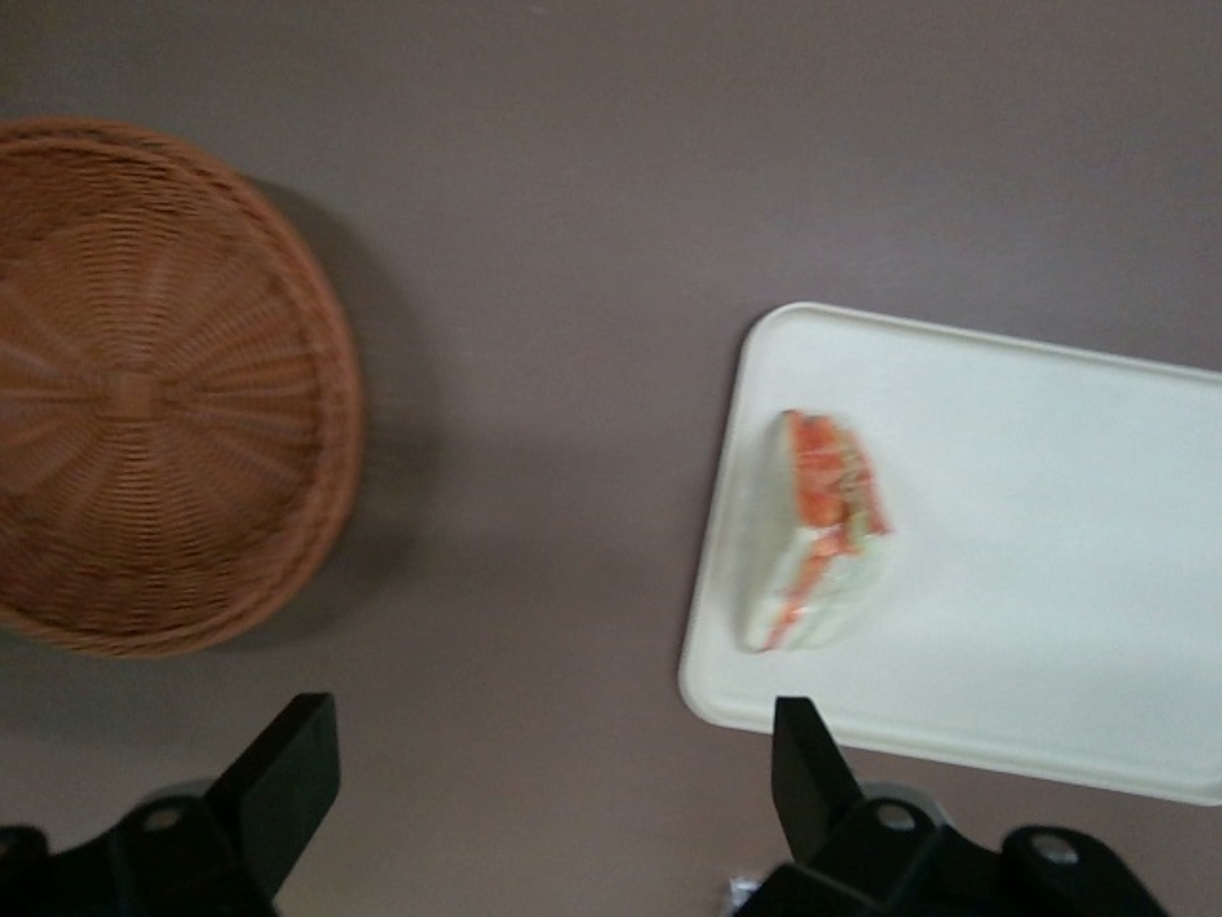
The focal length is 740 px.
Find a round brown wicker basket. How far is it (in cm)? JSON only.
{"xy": [134, 383], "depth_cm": 43.6}
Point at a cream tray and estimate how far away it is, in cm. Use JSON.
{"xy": [1068, 574], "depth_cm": 45.5}
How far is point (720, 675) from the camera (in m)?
0.472
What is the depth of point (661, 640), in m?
0.471
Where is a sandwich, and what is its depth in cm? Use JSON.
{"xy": [823, 530], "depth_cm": 35.5}
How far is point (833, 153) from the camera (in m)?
0.420
